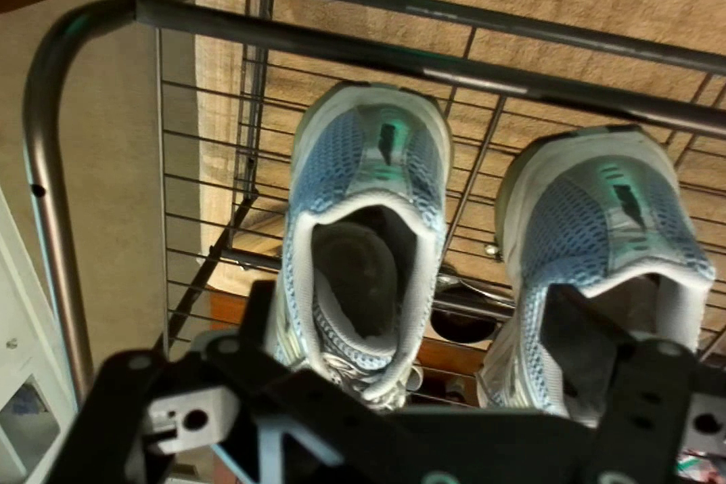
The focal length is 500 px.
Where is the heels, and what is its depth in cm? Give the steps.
Location: (384, 136)
Edges: (285, 233), (440, 255)
Span in pixels = sqrt((440 - 285)^2 + (255 - 233)^2) = 157 px
Actual span ≈ 6.8 cm
Depth = focal length * actual span / span in pixels = 500 * 6.8 / 157 = 21.7 cm
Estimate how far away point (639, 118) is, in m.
0.25
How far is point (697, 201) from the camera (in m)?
0.46
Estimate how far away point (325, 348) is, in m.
0.24
